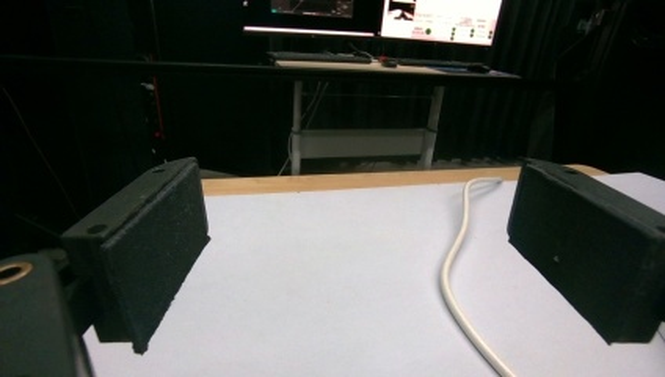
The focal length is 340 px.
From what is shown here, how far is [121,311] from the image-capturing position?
66 mm

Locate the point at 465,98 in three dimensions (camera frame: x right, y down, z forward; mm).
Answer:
(905, -620, 2324)

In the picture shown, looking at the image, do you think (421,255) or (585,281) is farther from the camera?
(421,255)

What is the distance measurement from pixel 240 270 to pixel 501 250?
259 millimetres

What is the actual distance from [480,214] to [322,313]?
259 mm

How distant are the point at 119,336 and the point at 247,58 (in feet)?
6.254

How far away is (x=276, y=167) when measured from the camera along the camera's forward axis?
2.195 meters

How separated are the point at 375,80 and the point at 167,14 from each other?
1298mm

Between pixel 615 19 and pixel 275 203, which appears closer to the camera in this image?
pixel 275 203

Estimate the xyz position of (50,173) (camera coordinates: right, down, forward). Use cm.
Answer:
(-97.5, -5.3, 116.8)

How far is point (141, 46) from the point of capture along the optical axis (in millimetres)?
1345

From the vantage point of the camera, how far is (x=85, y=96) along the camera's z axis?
1.195m

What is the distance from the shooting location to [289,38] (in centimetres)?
173.9

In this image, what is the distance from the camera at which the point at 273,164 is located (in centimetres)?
218.4

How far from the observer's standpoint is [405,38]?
1.612 m

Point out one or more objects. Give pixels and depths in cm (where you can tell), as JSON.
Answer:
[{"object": "lit monitor", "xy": [441, 19], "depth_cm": 158.0}, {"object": "cable", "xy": [447, 267]}]

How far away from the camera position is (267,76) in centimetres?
104.8

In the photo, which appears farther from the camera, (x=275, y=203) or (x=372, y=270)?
(x=275, y=203)
